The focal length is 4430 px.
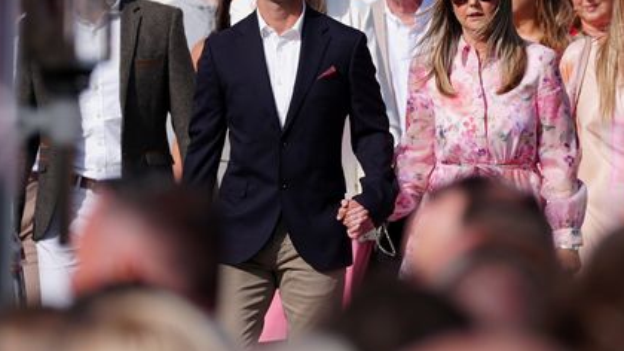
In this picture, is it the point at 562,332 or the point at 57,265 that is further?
the point at 57,265

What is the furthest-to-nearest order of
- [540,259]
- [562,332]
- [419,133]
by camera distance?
[419,133] > [540,259] > [562,332]

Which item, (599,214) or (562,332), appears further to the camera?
(599,214)

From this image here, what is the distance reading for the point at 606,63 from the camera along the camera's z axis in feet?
61.1

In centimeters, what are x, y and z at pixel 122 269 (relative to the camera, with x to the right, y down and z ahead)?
(-42, 21, 978)

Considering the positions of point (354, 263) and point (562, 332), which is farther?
point (354, 263)

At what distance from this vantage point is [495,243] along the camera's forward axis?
985cm

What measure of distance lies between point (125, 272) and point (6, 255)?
87.1 inches

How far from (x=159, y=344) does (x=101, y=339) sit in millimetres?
125

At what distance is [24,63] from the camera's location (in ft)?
59.2

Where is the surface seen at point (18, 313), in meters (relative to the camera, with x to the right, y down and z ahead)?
(-0.64, 0.30, 9.63)

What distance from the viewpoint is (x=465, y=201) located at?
10.8 metres

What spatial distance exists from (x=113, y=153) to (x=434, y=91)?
154cm

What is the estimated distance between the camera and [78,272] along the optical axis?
10.5 metres

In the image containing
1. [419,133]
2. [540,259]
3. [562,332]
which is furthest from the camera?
[419,133]

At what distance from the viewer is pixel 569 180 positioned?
17.5 metres

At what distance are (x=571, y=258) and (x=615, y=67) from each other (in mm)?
1497

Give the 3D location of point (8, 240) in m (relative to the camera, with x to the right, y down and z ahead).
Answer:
(-0.83, 0.18, 12.18)

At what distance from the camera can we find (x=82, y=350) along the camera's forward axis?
322 inches

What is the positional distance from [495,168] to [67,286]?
1834mm

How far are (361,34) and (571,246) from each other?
5.66ft

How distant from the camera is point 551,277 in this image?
9322 mm

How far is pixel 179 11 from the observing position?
19.4 meters
